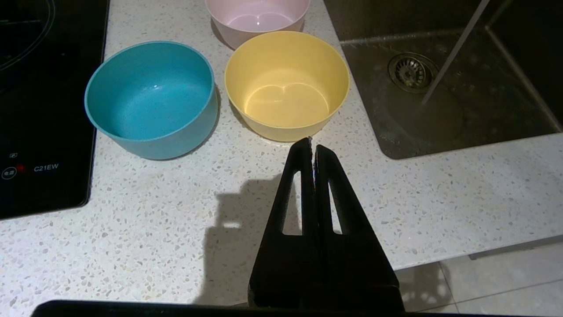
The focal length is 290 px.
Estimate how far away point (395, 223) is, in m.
0.250
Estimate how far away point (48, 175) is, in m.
0.260
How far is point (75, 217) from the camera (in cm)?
24.8
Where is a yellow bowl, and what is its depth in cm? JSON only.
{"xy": [286, 71], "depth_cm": 31.5}
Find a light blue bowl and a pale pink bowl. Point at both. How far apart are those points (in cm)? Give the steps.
Light blue bowl: pixel (149, 96), depth ≈ 30.0 cm
Pale pink bowl: pixel (245, 18), depth ≈ 36.8 cm
Gap across the image ≈ 14.8 cm
Depth gap = 36.8 - 30.0 = 6.8 cm
Straight-line distance = √(gap across the image² + depth gap²) = √(14.8² + 6.8²) = 16.3 cm
